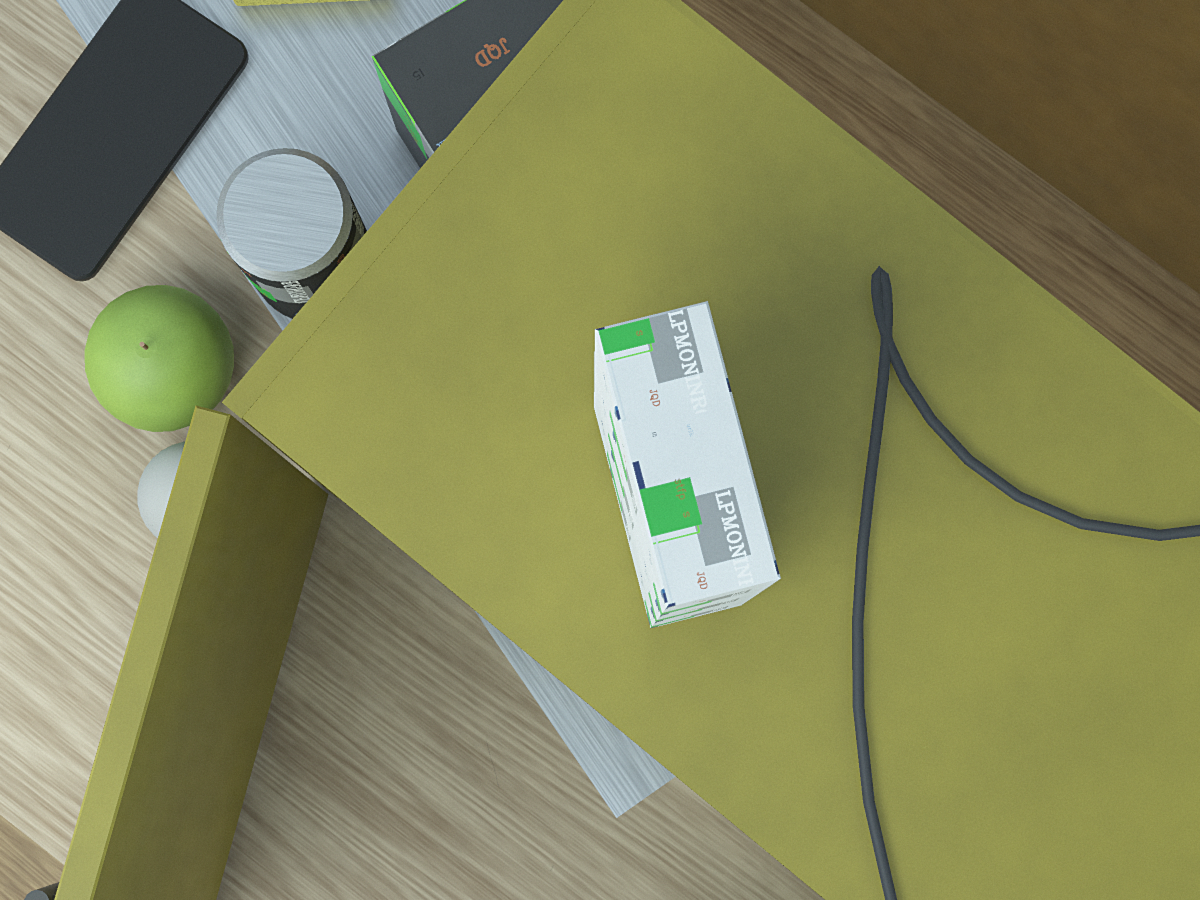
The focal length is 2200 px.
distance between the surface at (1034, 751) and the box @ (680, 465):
24.4 cm
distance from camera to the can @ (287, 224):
106.2 cm
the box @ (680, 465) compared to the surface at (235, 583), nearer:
the box @ (680, 465)
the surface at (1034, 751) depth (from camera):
83.4 cm
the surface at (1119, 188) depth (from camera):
194.2 cm
